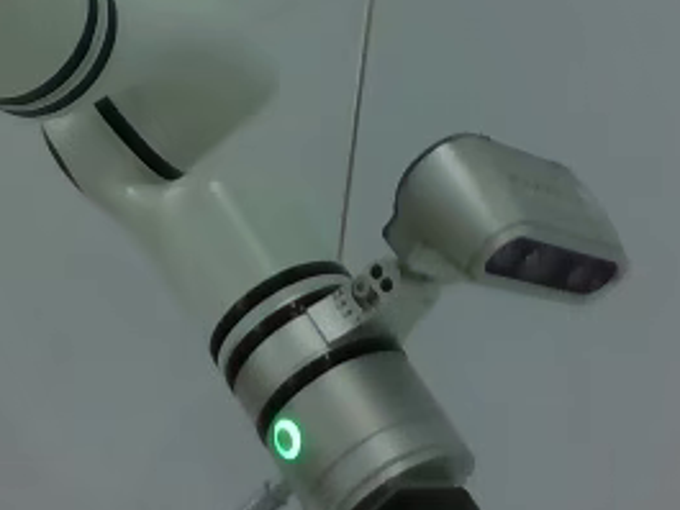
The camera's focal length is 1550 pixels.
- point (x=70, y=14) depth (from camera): 0.47 m
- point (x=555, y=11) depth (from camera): 0.75 m
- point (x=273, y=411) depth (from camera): 0.51 m
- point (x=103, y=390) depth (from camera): 0.76 m
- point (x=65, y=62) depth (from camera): 0.47 m
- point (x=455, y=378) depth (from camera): 0.77 m
